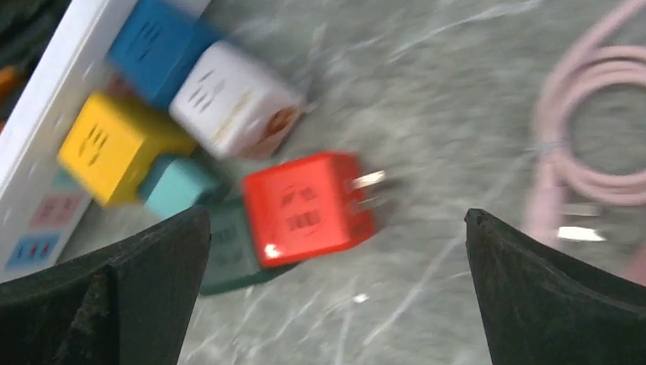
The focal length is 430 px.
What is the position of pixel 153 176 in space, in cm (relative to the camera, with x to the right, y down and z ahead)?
(-12.1, -0.5, 31.9)

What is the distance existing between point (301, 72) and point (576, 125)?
0.193 meters

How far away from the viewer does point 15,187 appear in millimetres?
323

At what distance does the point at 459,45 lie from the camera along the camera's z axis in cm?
28.1

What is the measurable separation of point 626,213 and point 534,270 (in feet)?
0.697

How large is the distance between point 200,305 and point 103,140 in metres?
0.148

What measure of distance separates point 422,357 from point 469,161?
0.452 ft

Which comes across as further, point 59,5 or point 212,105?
point 59,5

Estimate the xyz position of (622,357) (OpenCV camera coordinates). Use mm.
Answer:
(43, 25, 60)

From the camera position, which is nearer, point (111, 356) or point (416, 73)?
point (111, 356)

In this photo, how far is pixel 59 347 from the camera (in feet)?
0.255

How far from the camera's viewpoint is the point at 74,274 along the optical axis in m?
0.089

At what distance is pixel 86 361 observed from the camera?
0.281 feet

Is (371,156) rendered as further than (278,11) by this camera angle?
No

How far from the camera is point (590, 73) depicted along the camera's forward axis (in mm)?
252

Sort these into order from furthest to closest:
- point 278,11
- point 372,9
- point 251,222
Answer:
point 278,11
point 372,9
point 251,222

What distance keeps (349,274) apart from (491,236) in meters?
0.204

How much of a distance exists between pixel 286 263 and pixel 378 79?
0.462 ft

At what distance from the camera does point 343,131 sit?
0.312m

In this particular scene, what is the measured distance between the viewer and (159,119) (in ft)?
1.084

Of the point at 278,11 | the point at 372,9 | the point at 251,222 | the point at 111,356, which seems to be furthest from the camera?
the point at 278,11

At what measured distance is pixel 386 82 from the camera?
29.9 centimetres

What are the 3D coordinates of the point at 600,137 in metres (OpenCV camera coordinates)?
(0.172, -0.028, 0.253)
